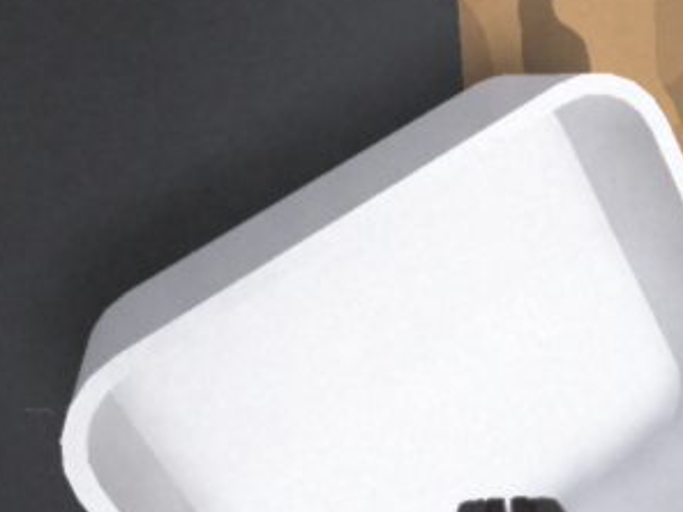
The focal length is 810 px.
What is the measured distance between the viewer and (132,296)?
0.859 feet

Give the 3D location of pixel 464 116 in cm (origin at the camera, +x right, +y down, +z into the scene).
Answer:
(3.8, -4.3, 24.4)

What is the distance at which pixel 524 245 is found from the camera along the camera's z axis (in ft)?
0.96

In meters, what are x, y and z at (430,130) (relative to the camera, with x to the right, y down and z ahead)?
(0.028, -0.040, 0.252)

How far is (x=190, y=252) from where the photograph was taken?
27.2 cm

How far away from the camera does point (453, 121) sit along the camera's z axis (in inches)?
9.73

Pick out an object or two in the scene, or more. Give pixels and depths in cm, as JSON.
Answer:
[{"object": "bin", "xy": [437, 372], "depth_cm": 29.7}]

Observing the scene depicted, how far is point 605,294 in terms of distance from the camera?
30.5cm

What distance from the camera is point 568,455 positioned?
0.32 meters

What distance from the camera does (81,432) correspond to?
0.21 m

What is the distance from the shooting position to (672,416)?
323mm
